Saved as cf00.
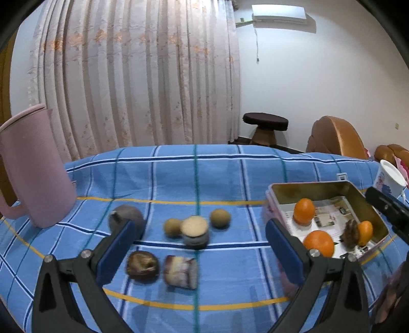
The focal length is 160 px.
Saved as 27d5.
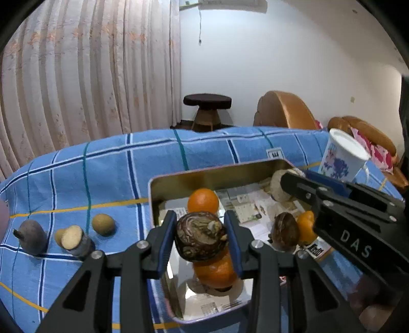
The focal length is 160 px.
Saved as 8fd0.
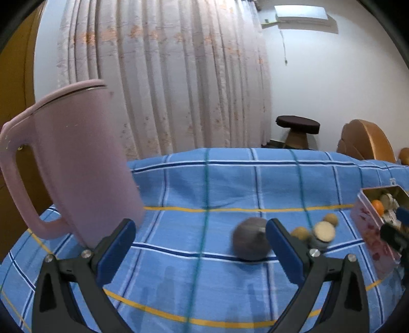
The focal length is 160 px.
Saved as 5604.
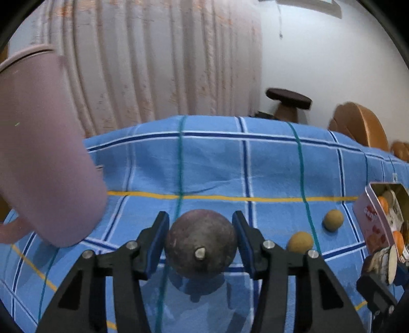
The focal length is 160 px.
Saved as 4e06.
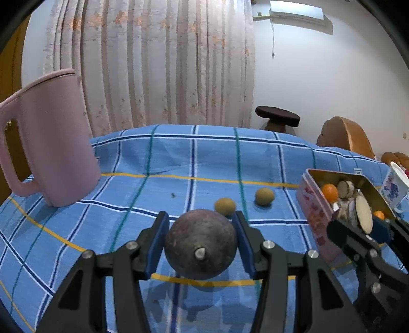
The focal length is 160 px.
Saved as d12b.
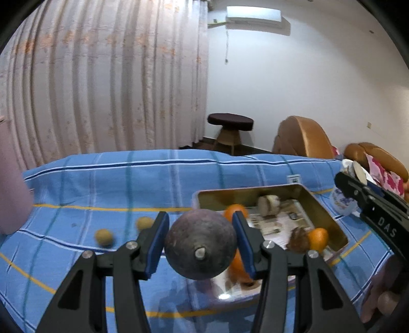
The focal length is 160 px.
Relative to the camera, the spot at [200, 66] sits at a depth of 6.0 ft.
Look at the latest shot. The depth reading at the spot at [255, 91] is 6.5 ft.
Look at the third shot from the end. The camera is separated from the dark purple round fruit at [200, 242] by 0.3 ft.
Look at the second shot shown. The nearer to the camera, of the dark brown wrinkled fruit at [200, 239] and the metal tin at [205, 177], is the dark brown wrinkled fruit.
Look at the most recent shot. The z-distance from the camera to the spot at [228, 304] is 0.3 ft.
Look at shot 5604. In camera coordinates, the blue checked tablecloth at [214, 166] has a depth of 0.6 ft.
